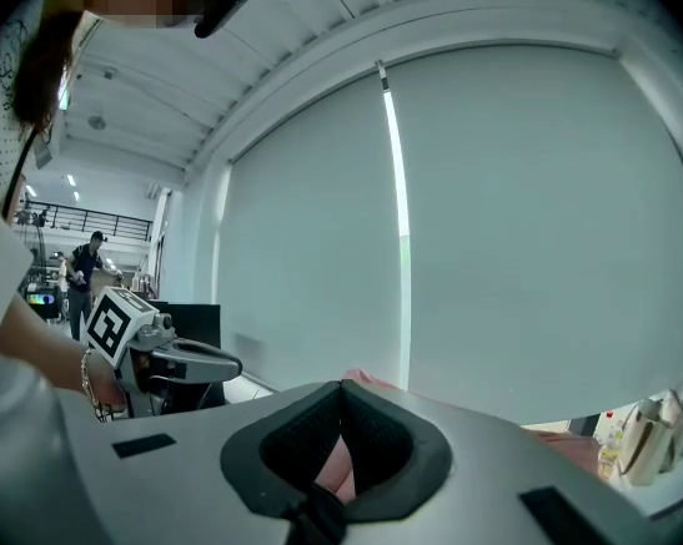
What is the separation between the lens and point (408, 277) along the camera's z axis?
71.8 cm

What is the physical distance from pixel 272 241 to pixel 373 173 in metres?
0.757

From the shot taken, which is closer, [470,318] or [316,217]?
[470,318]

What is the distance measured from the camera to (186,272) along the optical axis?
1703mm

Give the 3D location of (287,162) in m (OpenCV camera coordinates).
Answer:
(-0.384, -0.800, 1.248)

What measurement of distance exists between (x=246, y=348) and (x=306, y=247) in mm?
939

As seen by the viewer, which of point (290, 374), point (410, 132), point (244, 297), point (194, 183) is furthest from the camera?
point (194, 183)

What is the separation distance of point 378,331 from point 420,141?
0.878 m

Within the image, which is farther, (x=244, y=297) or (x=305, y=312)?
(x=244, y=297)

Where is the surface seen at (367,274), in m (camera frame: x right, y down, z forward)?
(0.114, 0.010, 0.818)

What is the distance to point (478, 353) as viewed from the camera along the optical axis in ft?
1.772

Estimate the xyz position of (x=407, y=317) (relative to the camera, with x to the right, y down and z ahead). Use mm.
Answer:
(258, 173, 697)

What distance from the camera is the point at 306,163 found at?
3.717ft

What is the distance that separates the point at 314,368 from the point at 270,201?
1159mm

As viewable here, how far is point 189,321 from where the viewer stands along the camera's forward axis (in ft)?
2.764

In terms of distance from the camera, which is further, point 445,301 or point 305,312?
point 305,312

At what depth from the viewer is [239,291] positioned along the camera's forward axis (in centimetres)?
140.9

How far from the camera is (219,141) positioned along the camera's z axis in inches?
66.70

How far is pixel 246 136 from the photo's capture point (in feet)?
5.212

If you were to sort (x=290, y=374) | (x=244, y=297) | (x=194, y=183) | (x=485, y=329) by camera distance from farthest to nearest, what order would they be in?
1. (x=194, y=183)
2. (x=244, y=297)
3. (x=290, y=374)
4. (x=485, y=329)

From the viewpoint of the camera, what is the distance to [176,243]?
7.210 feet

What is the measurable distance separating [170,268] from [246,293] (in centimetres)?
216.2

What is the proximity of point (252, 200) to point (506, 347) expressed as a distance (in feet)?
5.991
